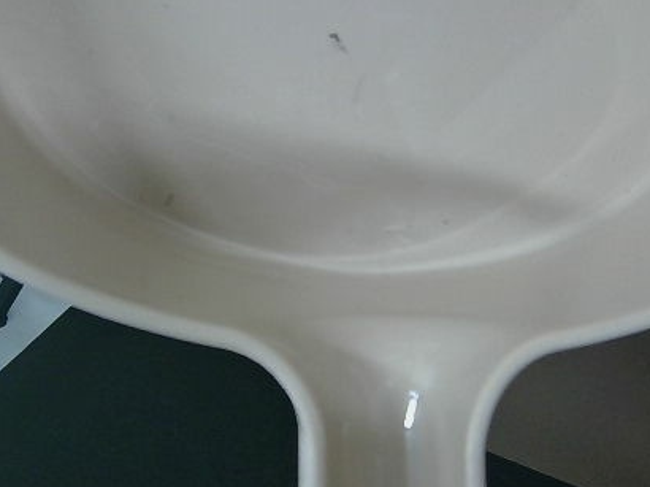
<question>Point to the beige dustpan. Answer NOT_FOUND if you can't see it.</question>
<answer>(x=327, y=91)</answer>
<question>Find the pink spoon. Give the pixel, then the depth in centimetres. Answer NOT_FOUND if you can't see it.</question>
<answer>NOT_FOUND</answer>
